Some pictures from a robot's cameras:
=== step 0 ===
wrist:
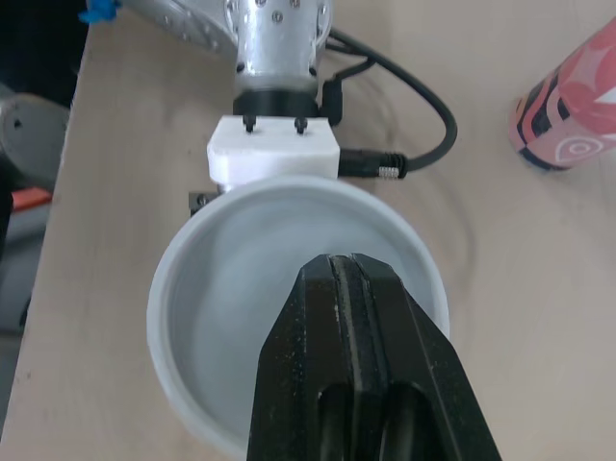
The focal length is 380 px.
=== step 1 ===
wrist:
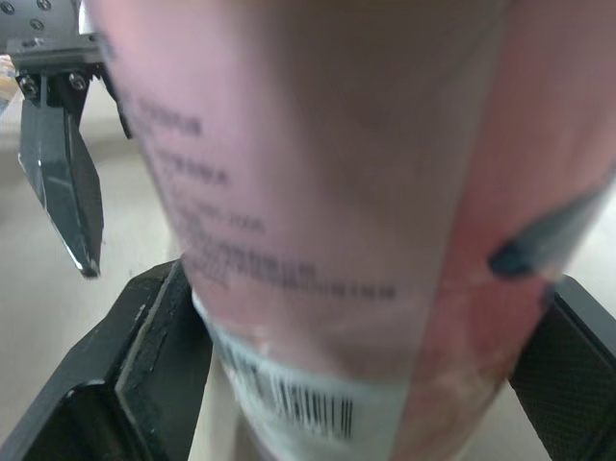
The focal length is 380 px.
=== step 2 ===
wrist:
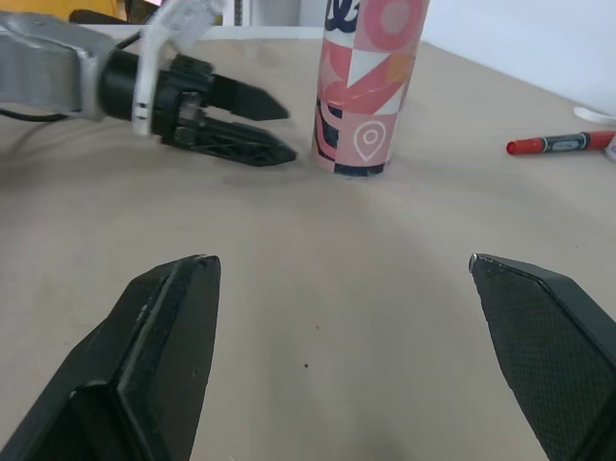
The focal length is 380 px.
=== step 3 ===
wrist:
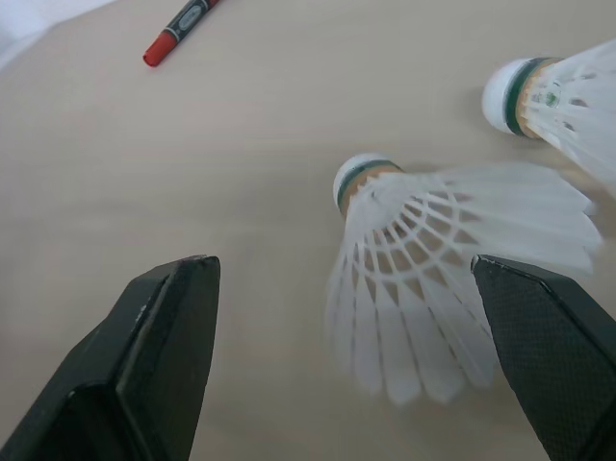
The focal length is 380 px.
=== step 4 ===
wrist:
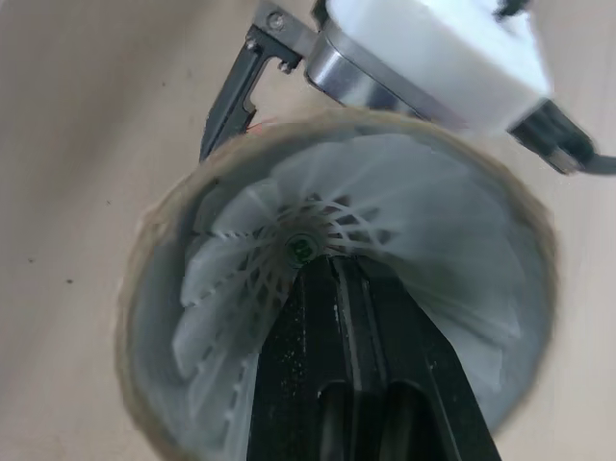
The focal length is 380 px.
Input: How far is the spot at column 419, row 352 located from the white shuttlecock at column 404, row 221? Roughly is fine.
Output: About 40mm
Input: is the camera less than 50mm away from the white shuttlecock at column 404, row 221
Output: No
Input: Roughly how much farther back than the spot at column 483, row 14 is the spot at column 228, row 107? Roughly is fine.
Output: About 52mm
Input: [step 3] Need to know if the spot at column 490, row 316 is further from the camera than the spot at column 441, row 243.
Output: No
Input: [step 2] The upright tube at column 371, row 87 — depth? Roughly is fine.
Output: About 256mm
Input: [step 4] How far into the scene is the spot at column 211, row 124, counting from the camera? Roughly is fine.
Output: About 133mm
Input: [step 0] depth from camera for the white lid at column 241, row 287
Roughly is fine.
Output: About 105mm
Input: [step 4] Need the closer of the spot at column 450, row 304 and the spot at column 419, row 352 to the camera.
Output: The spot at column 419, row 352
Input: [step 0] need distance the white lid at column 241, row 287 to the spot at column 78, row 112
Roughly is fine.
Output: About 197mm
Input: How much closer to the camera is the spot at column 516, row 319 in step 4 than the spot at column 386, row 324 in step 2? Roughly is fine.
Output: 111mm
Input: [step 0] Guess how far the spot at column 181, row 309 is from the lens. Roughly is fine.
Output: About 94mm
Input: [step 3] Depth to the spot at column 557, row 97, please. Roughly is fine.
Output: About 130mm
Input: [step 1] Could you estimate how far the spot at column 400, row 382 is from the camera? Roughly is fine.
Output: About 54mm
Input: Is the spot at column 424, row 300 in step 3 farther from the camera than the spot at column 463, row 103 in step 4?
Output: Yes
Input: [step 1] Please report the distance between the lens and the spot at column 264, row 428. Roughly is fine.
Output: About 68mm
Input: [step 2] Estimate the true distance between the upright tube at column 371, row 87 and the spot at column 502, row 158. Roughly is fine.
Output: About 187mm
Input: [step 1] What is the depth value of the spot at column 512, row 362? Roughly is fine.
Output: About 69mm
